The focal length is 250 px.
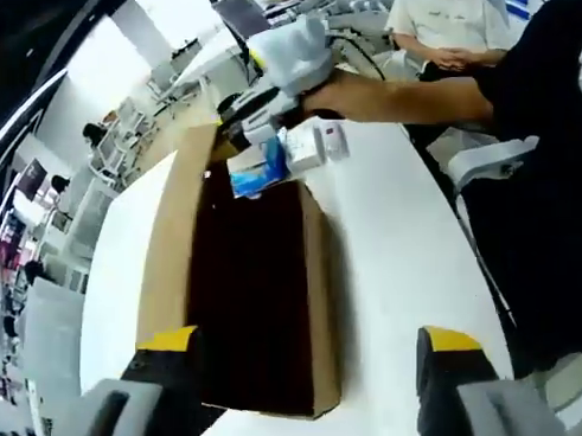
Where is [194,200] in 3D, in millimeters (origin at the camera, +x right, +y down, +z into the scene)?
(-82, -15, 203)

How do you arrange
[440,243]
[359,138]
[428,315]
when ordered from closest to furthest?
1. [428,315]
2. [440,243]
3. [359,138]

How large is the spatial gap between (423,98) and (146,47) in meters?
4.880

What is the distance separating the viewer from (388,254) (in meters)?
0.320

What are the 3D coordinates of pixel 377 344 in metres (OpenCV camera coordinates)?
(0.105, 0.156, 0.267)

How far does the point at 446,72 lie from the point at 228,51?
5.320ft

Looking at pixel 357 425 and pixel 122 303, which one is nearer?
pixel 357 425

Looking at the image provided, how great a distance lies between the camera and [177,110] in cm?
369.6

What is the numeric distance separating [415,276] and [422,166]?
18.3 cm

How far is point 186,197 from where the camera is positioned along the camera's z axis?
207mm

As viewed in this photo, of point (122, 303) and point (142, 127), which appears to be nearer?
point (122, 303)

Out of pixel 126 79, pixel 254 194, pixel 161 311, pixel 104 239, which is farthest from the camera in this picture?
pixel 126 79

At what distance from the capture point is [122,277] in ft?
1.981

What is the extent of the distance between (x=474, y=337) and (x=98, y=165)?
11.745ft

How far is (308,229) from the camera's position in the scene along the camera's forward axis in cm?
30.6

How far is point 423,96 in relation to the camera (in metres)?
0.260

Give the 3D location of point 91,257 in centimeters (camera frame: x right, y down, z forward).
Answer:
(-98.9, 18.9, 93.3)

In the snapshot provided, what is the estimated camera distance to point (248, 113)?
27.8 cm

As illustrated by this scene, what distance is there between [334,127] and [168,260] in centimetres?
38.9

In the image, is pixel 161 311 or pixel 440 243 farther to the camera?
pixel 440 243

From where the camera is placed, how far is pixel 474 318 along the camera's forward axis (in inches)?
8.78

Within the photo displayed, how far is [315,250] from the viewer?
31.3 cm

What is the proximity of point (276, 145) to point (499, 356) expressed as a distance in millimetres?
513
